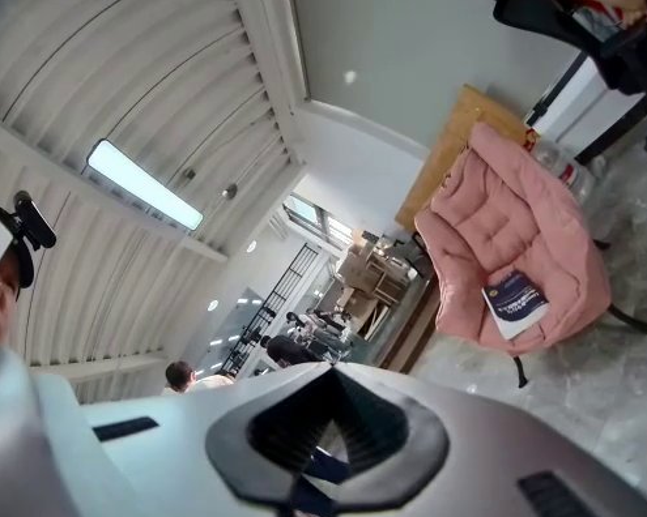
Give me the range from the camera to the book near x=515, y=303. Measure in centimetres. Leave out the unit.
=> 43.3
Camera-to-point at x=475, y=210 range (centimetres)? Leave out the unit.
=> 69.8
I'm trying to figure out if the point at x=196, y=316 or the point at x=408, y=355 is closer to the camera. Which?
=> point at x=408, y=355
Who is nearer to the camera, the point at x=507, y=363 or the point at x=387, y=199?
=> point at x=507, y=363
